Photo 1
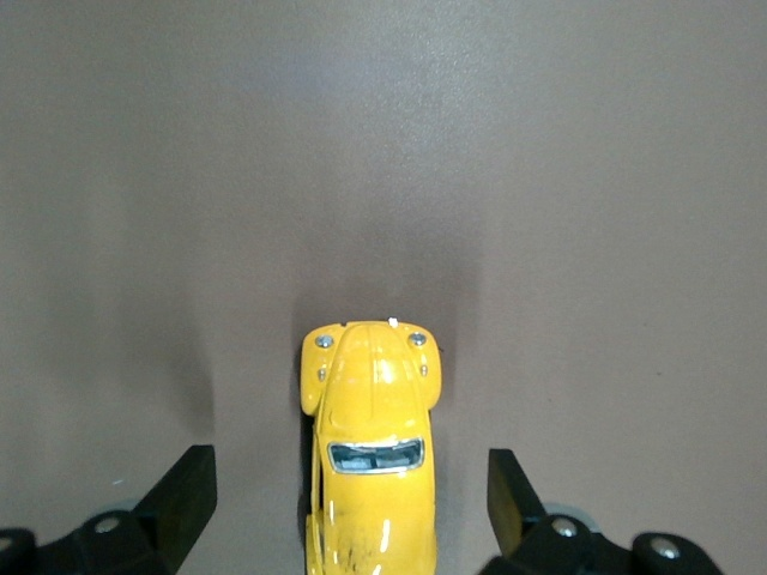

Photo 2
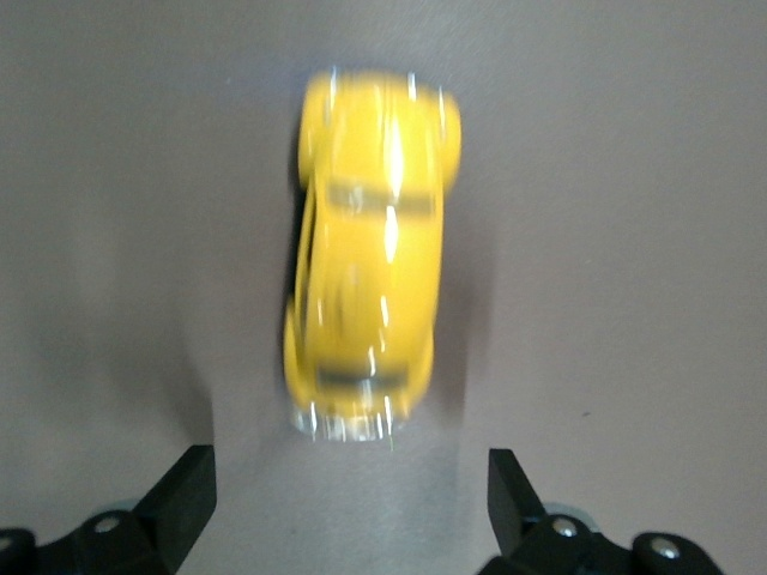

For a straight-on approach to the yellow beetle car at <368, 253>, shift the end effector 0.6 cm right and 7.3 cm up.
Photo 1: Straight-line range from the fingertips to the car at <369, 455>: 2.6 cm.
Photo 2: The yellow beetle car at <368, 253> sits 12.5 cm from the camera.
